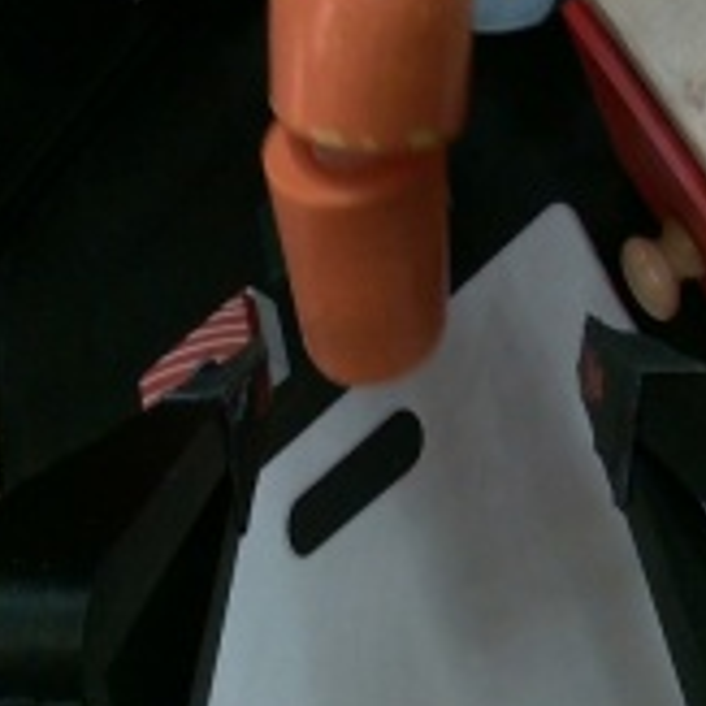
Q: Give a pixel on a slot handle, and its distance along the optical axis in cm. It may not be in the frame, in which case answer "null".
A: (357, 487), 33.9 cm
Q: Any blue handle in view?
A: No.
